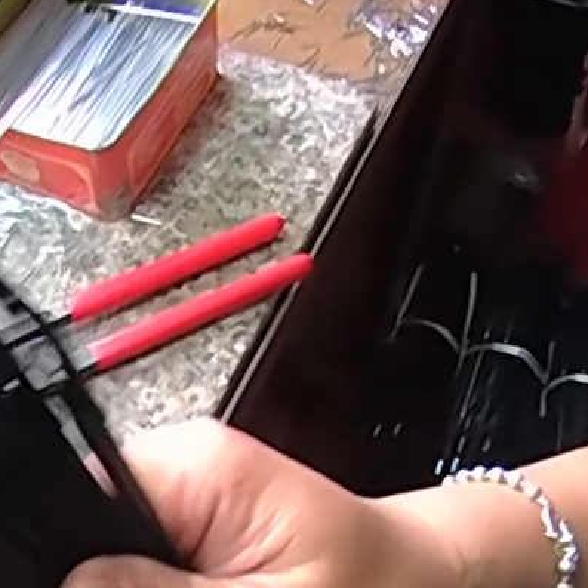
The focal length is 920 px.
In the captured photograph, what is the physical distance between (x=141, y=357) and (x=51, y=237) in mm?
80

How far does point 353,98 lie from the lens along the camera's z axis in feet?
1.594

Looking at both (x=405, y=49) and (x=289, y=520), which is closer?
(x=289, y=520)

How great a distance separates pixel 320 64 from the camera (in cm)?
54.3

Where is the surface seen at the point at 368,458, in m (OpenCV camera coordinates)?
(0.083, 0.185, 1.030)

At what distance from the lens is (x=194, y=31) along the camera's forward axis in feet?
1.507

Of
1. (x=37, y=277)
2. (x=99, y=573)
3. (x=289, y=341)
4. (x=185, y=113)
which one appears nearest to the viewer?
(x=99, y=573)

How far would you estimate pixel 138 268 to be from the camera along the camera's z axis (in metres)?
0.416

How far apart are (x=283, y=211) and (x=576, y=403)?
730mm

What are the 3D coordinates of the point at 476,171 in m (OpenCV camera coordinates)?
(0.289, -0.194, 1.507)

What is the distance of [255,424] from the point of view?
3.319 feet

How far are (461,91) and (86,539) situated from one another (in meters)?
1.274

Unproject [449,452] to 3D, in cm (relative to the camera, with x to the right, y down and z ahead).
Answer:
(17.3, 17.7, 102.5)

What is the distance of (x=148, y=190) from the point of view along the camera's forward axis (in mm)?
450

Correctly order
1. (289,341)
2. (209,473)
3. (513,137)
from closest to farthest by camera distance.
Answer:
(209,473), (289,341), (513,137)

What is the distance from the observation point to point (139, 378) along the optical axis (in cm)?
39.0

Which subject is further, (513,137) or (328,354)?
(513,137)

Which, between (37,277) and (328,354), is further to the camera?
(328,354)

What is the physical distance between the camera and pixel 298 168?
1.508 feet

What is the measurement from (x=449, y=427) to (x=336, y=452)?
0.130 meters

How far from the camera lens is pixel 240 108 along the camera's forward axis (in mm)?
480

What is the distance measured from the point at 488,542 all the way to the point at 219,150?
273mm

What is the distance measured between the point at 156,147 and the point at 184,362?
0.366 ft
